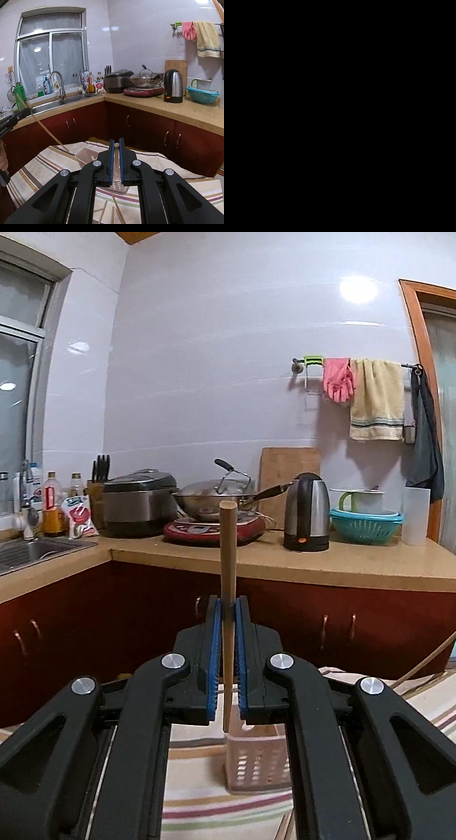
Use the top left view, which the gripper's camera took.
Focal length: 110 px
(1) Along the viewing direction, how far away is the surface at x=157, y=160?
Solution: 44.4 cm
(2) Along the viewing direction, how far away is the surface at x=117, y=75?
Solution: 103.0 cm
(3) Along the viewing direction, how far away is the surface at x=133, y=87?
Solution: 96.5 cm
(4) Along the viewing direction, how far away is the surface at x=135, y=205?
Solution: 24.3 cm
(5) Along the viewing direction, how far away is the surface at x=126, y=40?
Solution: 125.6 cm
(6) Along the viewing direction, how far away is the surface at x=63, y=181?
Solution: 5.1 cm
